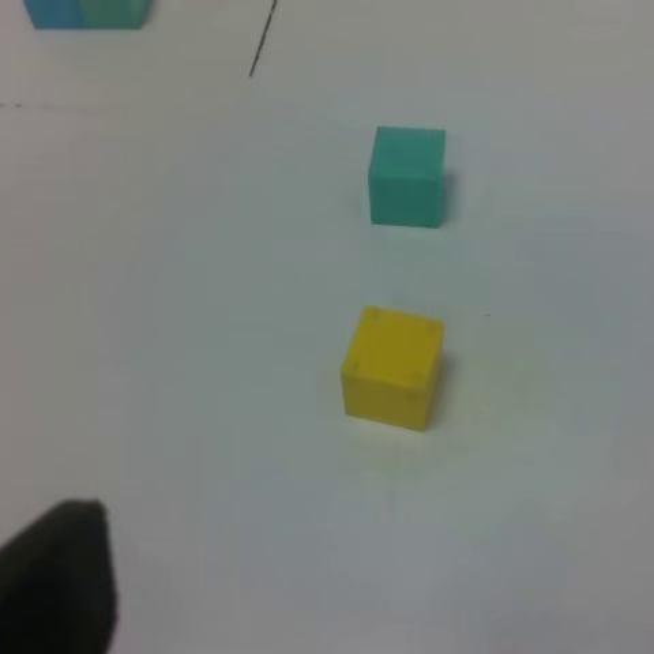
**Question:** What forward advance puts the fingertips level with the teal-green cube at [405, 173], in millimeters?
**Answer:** 360 mm ahead.

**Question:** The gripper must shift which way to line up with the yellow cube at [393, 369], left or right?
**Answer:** My answer: right.

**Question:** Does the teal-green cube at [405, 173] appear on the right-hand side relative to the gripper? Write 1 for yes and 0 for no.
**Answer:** 1

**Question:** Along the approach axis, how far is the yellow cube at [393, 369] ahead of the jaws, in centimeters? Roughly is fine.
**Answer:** Something like 25 cm.

